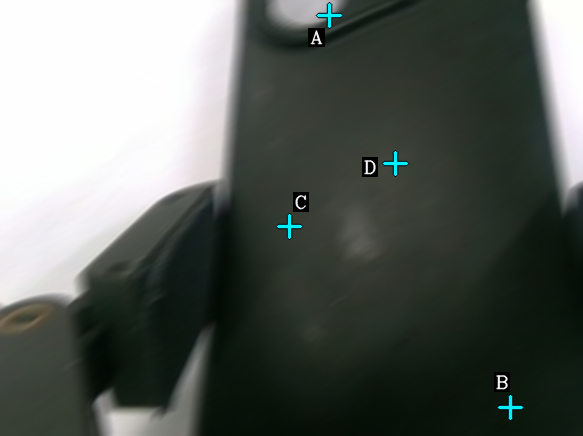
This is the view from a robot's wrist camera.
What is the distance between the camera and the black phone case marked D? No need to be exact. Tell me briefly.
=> From the lens, the black phone case marked D is about 9 centimetres away.
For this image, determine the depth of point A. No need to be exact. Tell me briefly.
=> From where the picture was taken, point A is about 11 centimetres away.
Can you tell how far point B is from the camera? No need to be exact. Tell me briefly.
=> From the lens, point B is about 8 centimetres away.
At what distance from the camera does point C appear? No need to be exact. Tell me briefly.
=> Along the camera's viewing axis, point C is 9 centimetres out.
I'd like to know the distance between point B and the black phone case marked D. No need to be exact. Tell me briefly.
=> Between point B and the black phone case marked D, the distance is 5 centimetres.
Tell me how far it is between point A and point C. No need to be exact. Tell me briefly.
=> The distance from point A to point C is 6 centimetres.
